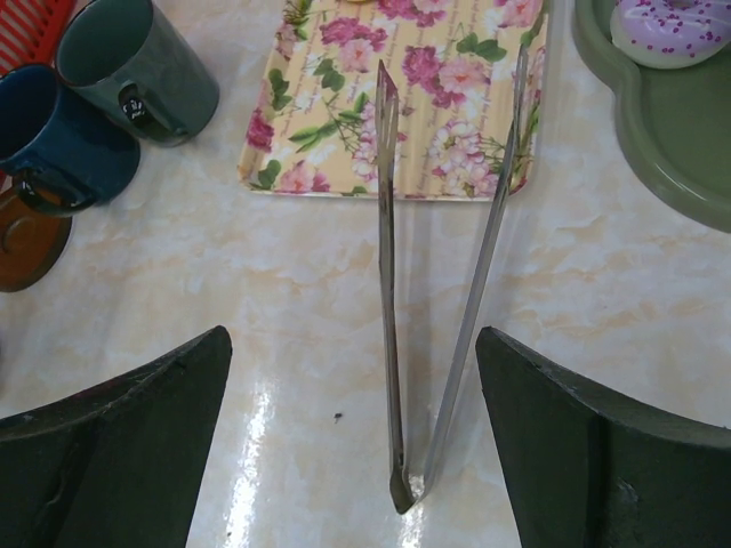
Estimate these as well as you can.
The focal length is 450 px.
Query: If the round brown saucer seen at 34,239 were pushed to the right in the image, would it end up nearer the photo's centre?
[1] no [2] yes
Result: [2] yes
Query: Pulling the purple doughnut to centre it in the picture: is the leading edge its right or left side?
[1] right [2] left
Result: [2] left
